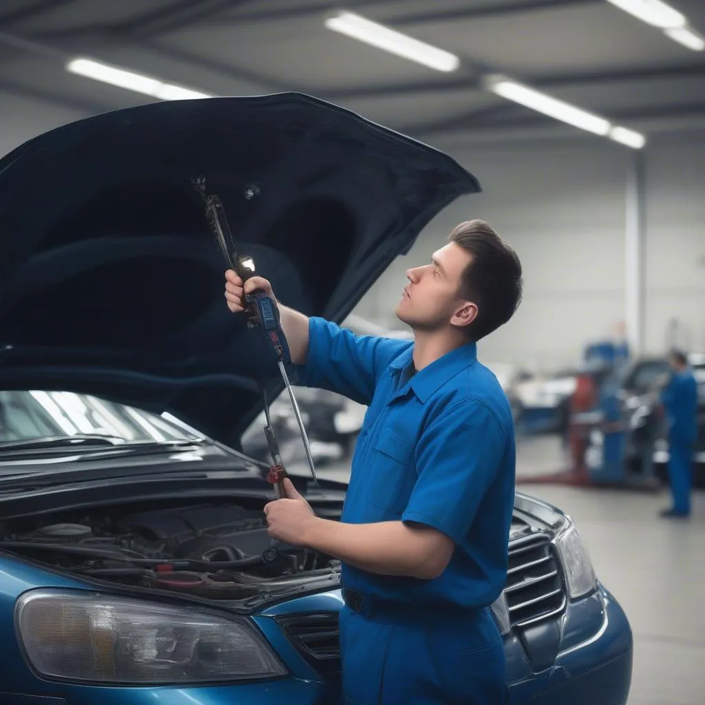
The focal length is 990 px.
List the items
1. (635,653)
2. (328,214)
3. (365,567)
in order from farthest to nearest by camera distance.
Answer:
(635,653) → (328,214) → (365,567)

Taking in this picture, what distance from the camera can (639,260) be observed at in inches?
647

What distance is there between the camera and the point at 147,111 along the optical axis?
1.99m

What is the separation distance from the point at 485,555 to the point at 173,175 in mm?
1108

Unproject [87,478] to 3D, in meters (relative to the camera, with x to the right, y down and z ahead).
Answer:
(-0.70, 0.33, 2.62)

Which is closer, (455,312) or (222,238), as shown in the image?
(455,312)

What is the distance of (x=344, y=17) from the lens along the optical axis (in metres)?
10.7

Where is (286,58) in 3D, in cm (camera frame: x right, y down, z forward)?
(-86, -381, 1288)

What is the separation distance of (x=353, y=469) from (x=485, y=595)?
0.37 meters

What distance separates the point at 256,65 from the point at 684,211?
7.47 m

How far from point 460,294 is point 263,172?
28.2 inches

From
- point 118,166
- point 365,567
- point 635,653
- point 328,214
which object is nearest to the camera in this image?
point 365,567

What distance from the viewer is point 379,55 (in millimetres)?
12844

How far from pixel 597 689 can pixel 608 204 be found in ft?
50.0

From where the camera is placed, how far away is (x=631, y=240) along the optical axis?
650 inches

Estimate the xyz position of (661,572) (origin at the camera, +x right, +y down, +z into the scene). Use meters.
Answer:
(1.88, 1.34, 6.05)

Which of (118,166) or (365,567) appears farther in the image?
(118,166)

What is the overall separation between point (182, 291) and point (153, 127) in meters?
0.68

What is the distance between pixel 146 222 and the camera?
2436 mm

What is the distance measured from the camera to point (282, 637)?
1995 millimetres

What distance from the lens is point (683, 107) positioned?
15.1 meters

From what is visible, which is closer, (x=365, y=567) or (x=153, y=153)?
(x=365, y=567)

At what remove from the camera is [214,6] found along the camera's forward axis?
10.8 m
